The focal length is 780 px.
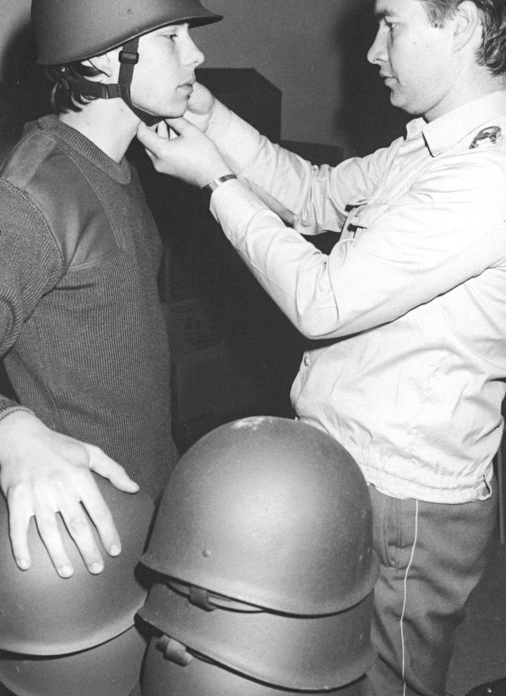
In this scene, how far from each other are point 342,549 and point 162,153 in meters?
0.82

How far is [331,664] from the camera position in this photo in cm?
100

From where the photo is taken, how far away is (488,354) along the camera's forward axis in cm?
149

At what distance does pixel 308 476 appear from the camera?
100cm

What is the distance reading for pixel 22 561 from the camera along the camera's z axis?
40.1 inches

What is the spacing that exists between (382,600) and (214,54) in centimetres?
253

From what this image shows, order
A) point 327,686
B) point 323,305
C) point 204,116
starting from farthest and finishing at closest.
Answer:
point 204,116 → point 323,305 → point 327,686

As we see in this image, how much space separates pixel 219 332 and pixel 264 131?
0.87 metres

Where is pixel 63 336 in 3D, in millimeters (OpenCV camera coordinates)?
(-337, -21, 1386)

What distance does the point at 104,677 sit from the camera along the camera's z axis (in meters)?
1.11

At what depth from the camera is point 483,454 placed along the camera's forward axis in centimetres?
157

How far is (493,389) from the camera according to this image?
1.54 metres

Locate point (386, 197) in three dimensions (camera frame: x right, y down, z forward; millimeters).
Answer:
(269, -303, 1557)

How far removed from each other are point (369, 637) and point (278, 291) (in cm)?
60

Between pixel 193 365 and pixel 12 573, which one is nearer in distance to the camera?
pixel 12 573

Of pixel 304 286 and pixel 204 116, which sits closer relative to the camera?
pixel 304 286

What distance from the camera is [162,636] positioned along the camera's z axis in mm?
1004

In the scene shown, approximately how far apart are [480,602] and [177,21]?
2.51 metres

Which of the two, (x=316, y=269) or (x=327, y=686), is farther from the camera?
(x=316, y=269)

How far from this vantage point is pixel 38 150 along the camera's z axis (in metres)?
1.38

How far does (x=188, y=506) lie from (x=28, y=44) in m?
2.40

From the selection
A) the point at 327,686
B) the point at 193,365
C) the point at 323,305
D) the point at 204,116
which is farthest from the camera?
the point at 193,365

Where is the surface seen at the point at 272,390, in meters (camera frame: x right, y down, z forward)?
(0.09, 0.20, 3.61)
